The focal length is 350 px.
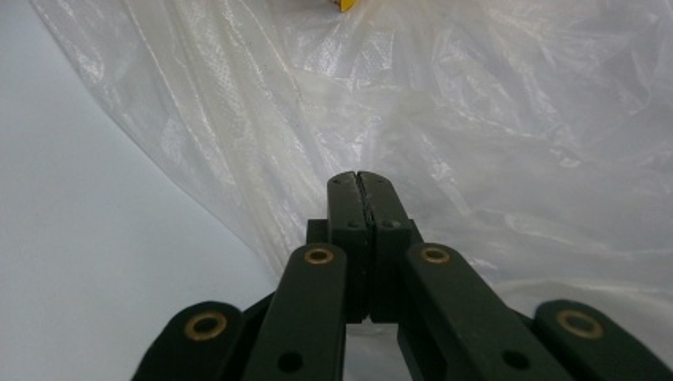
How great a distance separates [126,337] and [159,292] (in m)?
0.016

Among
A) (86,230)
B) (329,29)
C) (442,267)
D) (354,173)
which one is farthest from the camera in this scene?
(329,29)

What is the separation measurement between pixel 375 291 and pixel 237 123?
0.090 metres

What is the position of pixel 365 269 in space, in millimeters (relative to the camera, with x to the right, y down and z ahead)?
(7, 18, 79)

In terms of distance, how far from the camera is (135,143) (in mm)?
140

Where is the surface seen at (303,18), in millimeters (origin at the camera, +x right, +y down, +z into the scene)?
(-14, -76, 153)

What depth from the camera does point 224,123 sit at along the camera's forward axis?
0.137 meters

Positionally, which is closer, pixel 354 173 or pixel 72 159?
pixel 354 173

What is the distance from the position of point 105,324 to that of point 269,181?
0.070 m

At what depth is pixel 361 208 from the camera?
0.085 metres

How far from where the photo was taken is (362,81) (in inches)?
5.55

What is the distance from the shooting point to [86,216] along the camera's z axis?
0.129 m

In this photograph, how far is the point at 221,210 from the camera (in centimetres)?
12.3

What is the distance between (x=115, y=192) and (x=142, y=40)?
2.99 inches

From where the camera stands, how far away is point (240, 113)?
13.8 cm

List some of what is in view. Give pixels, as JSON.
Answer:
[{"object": "crumpled film", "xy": [491, 135]}]

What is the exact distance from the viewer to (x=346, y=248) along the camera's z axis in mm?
78

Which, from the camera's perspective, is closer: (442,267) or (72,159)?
(442,267)
